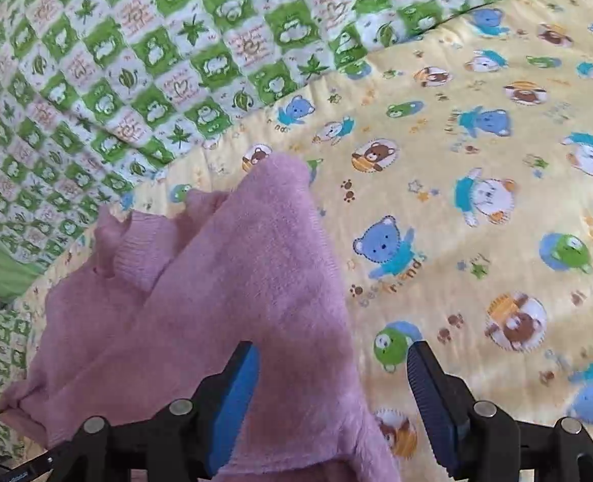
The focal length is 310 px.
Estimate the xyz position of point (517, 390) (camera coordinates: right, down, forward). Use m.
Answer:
(0.101, 0.068, 0.105)

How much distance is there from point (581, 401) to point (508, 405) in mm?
38

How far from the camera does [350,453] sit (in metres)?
0.12

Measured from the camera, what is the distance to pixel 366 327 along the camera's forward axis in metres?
0.16

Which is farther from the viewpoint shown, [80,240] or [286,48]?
[80,240]

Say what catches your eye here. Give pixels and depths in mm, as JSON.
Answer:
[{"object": "yellow sheet", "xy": [564, 237], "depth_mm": 115}, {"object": "green-and-white checked quilt", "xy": [157, 44], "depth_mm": 227}]

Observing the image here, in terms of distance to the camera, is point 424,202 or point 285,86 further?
point 285,86

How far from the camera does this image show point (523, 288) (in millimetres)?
121

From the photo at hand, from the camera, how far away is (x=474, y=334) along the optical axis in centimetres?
12.9

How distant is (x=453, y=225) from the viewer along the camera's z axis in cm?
15.0

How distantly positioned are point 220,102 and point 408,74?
7.08 inches

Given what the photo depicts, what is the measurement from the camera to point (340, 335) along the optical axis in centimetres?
14.4

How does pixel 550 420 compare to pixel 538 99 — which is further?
pixel 538 99

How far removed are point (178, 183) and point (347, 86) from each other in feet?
0.63

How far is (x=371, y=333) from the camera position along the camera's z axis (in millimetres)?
160

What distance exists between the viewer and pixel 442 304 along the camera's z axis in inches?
5.64

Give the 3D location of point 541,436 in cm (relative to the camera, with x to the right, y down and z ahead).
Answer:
(6.5, 5.2, 5.2)

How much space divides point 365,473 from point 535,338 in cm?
10.2
